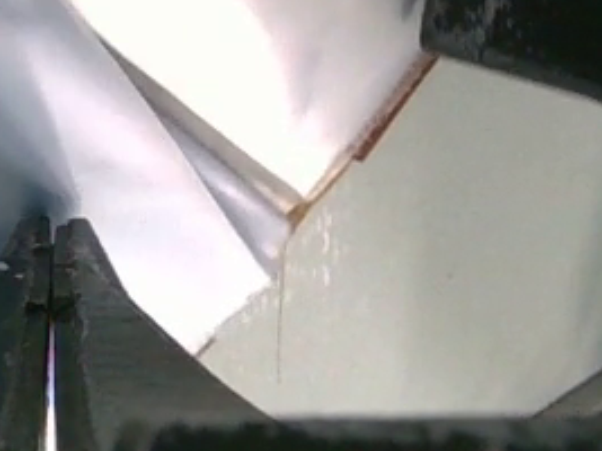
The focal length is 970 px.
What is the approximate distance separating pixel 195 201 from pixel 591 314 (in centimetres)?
19.1

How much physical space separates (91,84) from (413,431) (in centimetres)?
10.6

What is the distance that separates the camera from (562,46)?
16.5 cm

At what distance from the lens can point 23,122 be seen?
130mm

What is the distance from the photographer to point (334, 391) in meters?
0.248

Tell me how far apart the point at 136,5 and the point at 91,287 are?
4.7cm

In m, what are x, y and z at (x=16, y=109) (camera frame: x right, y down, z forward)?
(-0.039, -0.016, 0.128)

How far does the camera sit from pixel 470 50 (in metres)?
0.174

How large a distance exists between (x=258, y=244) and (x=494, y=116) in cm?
6.8

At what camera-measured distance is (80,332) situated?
9.6cm

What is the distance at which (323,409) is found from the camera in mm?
249

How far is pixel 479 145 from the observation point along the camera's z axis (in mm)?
226

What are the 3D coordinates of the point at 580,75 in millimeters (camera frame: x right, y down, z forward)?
(42, -24, 165)

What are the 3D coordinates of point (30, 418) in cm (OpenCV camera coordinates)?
(-2.2, 1.6, 7.7)

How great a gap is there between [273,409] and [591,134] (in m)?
0.102

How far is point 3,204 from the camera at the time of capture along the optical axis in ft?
0.451

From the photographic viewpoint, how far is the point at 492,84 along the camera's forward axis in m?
0.215
